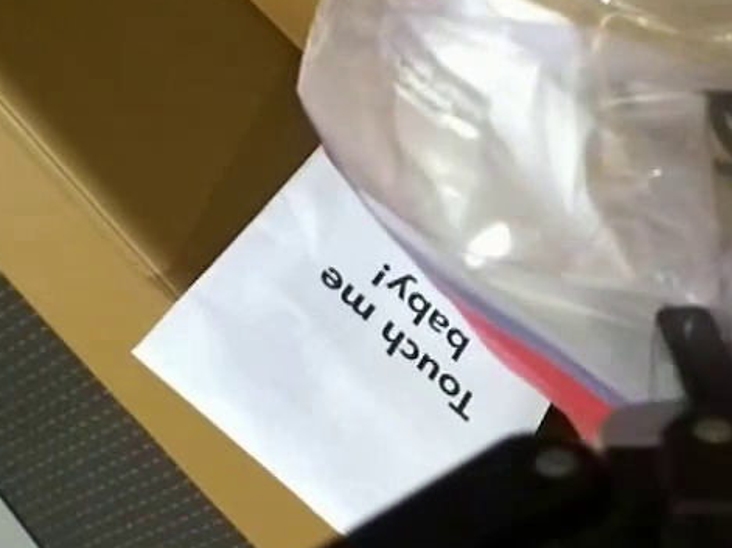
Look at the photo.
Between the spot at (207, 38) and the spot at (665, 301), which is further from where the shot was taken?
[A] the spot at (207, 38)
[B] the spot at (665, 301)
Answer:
A
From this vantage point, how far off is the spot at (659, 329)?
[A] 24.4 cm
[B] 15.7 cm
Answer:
B
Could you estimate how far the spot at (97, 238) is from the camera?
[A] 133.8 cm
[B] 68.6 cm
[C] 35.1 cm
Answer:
B
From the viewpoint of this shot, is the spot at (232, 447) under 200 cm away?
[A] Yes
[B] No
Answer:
A
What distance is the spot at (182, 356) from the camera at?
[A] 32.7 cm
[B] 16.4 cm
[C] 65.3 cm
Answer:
C
